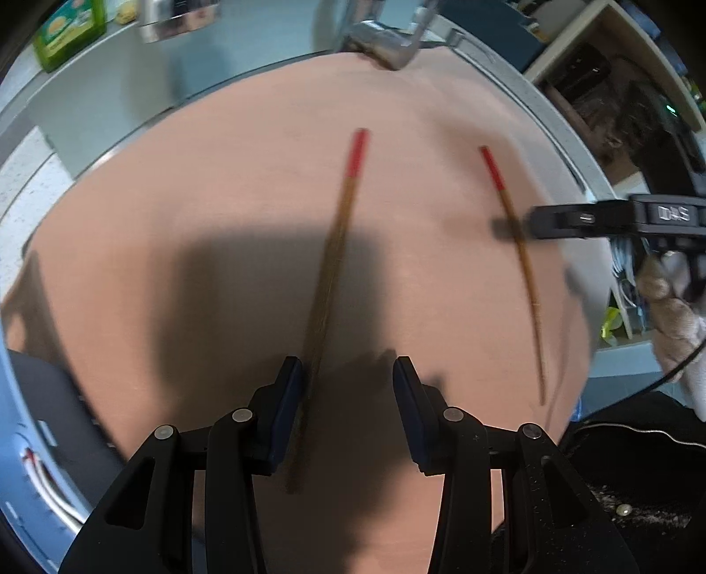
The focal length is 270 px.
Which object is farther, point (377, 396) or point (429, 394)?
point (377, 396)

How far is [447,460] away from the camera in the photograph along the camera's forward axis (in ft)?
0.209

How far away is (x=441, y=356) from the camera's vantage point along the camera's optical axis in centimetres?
14.5

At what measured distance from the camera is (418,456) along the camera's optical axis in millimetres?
71

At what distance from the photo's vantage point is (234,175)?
0.141 metres

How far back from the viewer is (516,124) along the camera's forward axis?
238 millimetres

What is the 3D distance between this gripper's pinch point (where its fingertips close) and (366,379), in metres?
0.013

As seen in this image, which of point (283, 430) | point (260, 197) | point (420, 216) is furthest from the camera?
point (420, 216)

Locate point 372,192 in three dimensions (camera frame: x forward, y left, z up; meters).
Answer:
(0.158, -0.014, 0.062)

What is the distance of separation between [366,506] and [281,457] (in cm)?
8.7

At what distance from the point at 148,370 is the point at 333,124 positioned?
0.630 ft

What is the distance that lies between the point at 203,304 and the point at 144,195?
0.279ft

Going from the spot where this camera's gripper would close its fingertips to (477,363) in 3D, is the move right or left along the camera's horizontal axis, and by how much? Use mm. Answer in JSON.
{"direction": "right", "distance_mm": 79}

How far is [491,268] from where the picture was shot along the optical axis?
16.8 centimetres

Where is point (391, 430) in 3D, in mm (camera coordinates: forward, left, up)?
(130, -22, -73)

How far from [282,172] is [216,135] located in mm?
59

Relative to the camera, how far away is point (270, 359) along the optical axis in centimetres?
12.5

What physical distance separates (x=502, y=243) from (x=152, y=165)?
0.833ft

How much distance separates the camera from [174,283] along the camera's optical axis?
4.75 inches

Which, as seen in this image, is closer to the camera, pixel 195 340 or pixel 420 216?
pixel 195 340

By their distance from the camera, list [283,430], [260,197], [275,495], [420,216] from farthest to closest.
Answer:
[420,216]
[260,197]
[275,495]
[283,430]

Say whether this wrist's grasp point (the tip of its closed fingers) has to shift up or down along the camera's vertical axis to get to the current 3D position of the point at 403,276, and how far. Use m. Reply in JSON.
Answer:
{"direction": "up", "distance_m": 0.044}

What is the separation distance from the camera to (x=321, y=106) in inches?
6.62

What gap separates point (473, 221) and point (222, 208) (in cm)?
16.4

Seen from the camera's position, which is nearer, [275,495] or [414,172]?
[275,495]

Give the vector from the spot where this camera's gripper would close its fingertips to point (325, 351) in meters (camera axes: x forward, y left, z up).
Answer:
(0.001, 0.011, 0.006)

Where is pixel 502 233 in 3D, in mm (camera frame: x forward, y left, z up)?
(180, -117, 45)
